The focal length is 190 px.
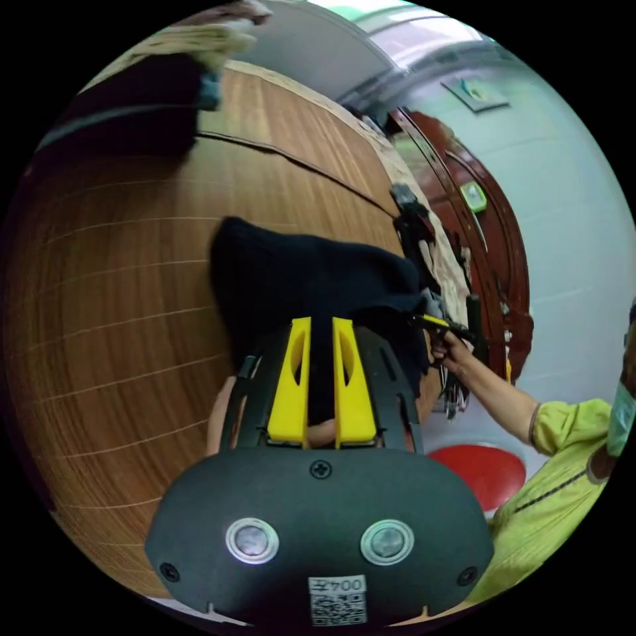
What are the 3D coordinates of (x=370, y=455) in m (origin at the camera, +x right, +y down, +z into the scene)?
(0.016, 0.041, 0.049)

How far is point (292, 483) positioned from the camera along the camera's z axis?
0.042 metres

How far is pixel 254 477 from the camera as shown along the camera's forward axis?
1.68 inches

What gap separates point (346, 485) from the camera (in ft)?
0.138

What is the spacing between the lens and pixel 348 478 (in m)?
0.044

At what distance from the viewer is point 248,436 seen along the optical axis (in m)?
0.060

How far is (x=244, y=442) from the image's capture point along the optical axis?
0.058 metres

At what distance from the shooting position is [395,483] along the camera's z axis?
41 mm

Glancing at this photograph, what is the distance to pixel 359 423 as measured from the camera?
6.6cm

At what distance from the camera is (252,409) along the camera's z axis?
0.069 metres
